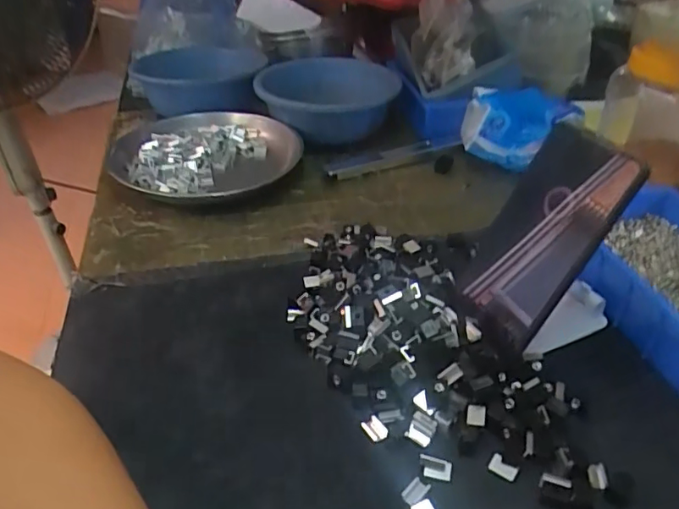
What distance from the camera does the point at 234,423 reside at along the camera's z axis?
1.250 feet

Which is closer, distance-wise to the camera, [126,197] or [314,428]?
[314,428]

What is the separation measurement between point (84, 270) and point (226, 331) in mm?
181

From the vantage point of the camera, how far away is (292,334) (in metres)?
0.445

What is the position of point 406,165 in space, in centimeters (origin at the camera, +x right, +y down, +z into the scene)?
(8.7, -11.5, 71.6)

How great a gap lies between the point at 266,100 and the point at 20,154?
608mm

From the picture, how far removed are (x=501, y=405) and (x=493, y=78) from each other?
49.5 centimetres

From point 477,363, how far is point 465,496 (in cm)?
9.0

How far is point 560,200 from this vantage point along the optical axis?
397 mm

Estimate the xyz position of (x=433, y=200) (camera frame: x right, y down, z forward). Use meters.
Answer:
(0.111, -0.063, 0.653)

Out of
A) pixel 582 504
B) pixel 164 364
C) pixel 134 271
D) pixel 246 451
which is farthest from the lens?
pixel 134 271

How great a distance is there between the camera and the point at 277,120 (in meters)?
0.749

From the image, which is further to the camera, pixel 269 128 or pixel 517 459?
pixel 269 128

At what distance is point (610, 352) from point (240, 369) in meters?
0.289

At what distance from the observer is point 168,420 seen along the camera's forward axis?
0.386 metres

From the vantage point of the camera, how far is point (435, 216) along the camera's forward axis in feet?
2.133

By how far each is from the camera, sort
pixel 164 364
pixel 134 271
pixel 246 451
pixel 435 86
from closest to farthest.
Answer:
pixel 246 451 < pixel 164 364 < pixel 134 271 < pixel 435 86

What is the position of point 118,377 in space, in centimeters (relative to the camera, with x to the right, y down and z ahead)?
(-16.7, 9.3, 42.0)

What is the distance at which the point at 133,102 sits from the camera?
0.951m

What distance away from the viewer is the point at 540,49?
2.631ft

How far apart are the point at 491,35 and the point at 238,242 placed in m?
0.475

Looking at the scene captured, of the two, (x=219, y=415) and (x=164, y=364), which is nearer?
(x=219, y=415)

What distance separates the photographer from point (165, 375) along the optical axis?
0.421 m
